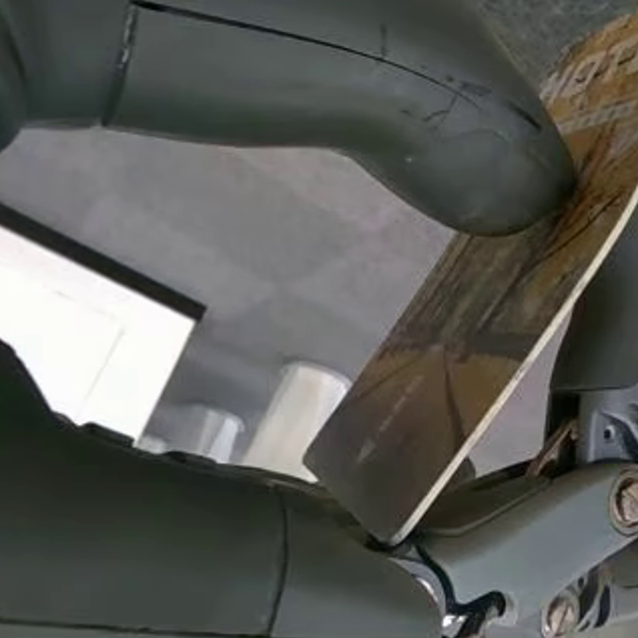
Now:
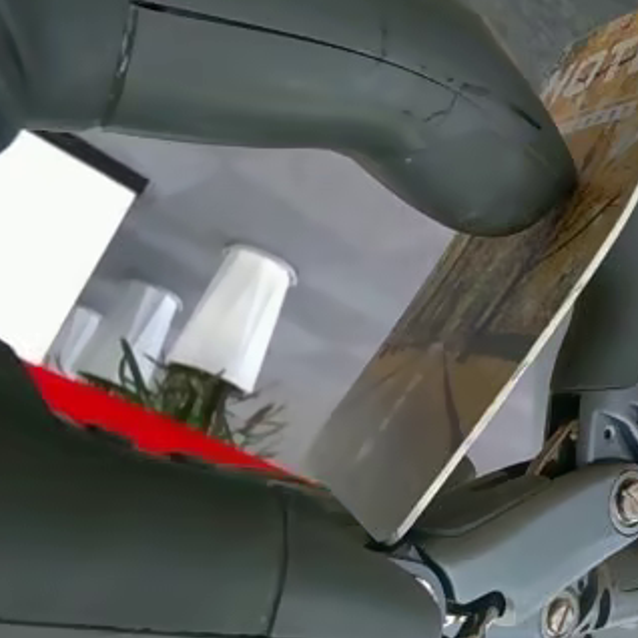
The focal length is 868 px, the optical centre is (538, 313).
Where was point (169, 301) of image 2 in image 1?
[231, 423]
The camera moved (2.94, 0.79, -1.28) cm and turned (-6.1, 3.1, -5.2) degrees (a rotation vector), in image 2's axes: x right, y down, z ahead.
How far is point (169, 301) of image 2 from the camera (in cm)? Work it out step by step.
In image 1: (231, 423)
Lens distortion: small
Without the rotation = (231, 423) rotated by (6.1, -3.1, 5.2) degrees = (174, 301)
Parallax in x = 174 − 169 = 5 px, too small to triangulate
Depth ≈ 352.7 cm
